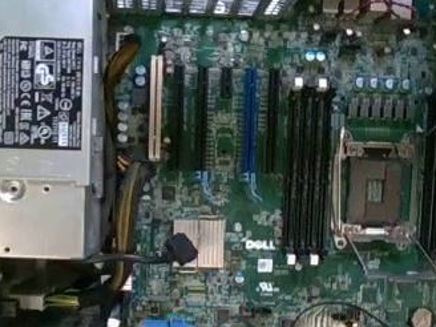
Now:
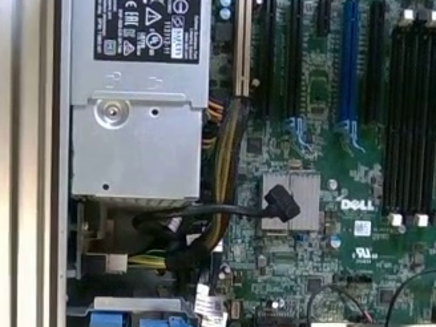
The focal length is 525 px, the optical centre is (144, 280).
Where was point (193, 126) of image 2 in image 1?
[78, 201]
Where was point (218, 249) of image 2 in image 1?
[126, 288]
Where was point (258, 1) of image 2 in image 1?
[168, 70]
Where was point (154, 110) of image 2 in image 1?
[46, 188]
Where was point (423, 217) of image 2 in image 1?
[314, 257]
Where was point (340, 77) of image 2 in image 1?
[243, 134]
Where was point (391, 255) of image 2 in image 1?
[291, 289]
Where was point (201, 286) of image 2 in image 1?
[111, 320]
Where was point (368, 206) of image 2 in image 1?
[270, 246]
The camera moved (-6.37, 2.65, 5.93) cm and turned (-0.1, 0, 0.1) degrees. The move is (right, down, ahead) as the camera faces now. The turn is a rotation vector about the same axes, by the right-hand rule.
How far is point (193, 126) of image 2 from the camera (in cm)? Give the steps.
Same point in image 1: (78, 201)
Lens distortion: small
Without the rotation = (78, 201) rotated by (0.1, 0, -0.1) degrees = (78, 200)
Disparity in x = 78 − 193 = -115 px
Pixels from centre = 78 − 144 = -66 px
Depth = (focal length × move right − pixels from centre × move ahead) / disparity = (525 × (-6.37) − (-66) × 5.93) / (-115) = (-3344.25 − (-391.38)) / (-115) = -2952.87 / (-115) = 25.7 cm
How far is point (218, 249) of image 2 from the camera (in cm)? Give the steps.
Same point in image 1: (126, 288)
Lens distortion: small
Without the rotation = (126, 288) rotated by (0.1, 0, -0.1) degrees = (126, 287)
Disparity in x = 126 − 218 = -92 px
Pixels from centre = 126 − 144 = -18 px
Depth = (focal length × move right − pixels from centre × move ahead) / disparity = (525 × (-6.37) − (-18) × 5.93) / (-92) = (-3344.25 − (-106.74)) / (-92) = -3237.51 / (-92) = 35.2 cm
